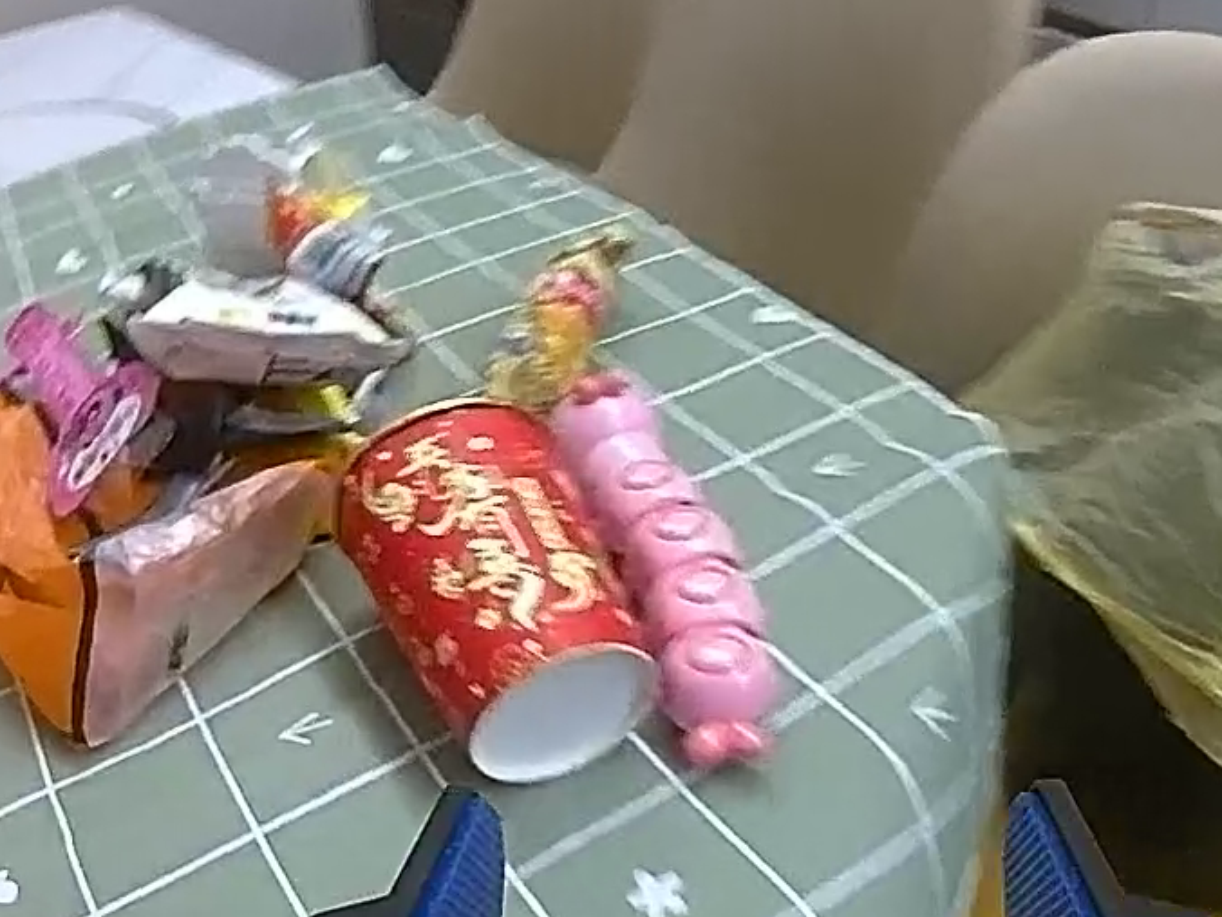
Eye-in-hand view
A gripper closing on the red cup seen at column 472, row 545 needs an opening of about 0.056 meters.
Judging from the image, the red cup seen at column 472, row 545 is about 0.101 meters long.
The vector from the orange plastic bag seen at column 100, row 601 to the red cup seen at column 472, row 545 has a length of 0.109 meters.
